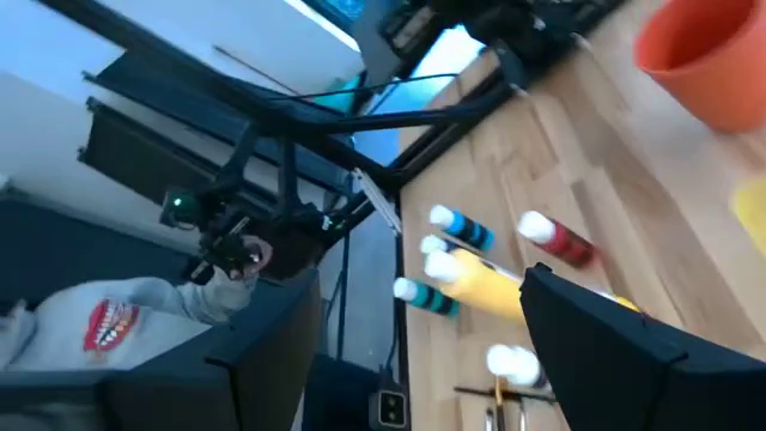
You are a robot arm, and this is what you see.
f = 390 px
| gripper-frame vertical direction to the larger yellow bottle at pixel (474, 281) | down |
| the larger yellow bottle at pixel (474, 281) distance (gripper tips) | 27.9 centimetres |
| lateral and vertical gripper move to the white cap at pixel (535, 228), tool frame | right: 13.0 centimetres / down: 8.8 centimetres |
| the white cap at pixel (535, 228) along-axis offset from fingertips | 25.7 centimetres |
